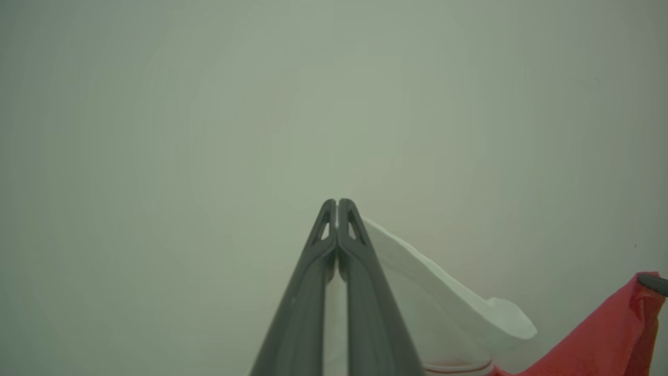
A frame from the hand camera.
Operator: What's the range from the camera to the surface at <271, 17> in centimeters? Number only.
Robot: 36.8
